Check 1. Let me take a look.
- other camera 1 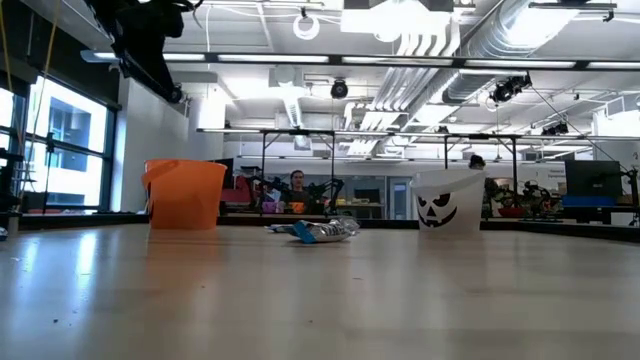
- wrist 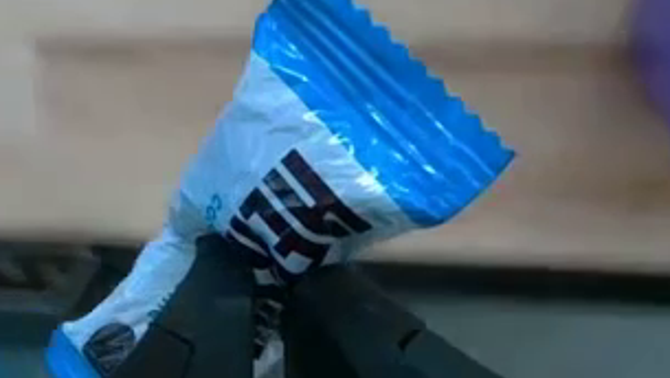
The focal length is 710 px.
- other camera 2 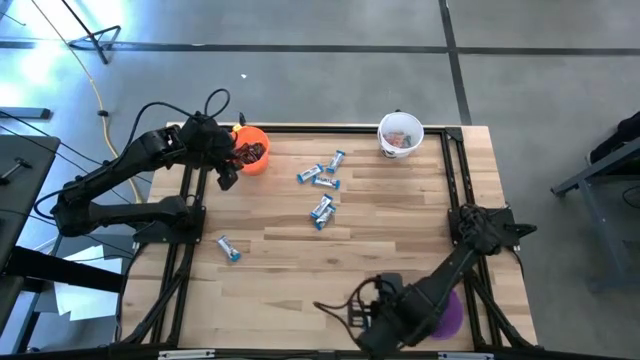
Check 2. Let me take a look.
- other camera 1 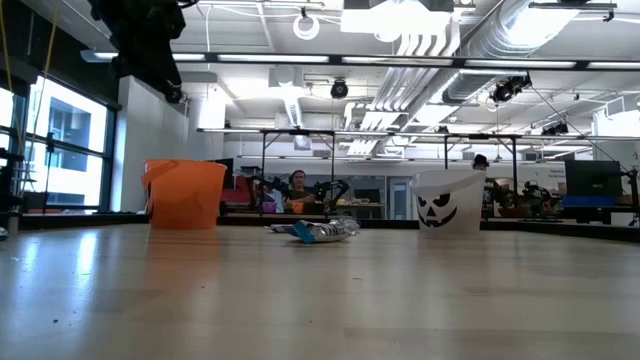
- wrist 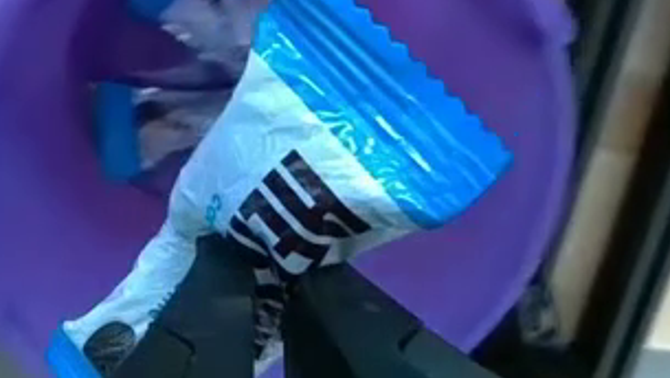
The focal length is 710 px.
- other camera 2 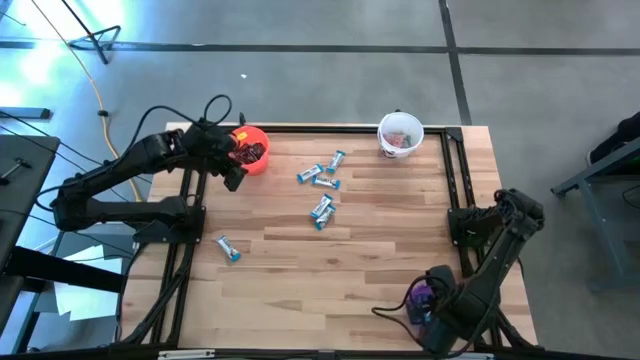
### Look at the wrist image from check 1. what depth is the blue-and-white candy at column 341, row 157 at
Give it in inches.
3

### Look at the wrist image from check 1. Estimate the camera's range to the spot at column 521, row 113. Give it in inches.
12

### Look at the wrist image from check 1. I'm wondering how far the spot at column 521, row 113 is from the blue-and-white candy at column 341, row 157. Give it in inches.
9

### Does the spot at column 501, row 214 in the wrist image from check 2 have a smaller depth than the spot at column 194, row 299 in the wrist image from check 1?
no

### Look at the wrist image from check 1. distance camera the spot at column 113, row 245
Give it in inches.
13

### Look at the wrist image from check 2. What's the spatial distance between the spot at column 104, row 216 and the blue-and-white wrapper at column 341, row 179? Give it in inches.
6

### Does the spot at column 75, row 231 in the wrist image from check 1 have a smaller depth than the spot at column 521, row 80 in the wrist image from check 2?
no

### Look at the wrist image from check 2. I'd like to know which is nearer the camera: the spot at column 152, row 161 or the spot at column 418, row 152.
spot at column 418, row 152

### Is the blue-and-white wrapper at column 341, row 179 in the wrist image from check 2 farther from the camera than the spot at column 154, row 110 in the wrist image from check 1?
no

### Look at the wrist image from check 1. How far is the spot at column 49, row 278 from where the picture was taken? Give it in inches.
11

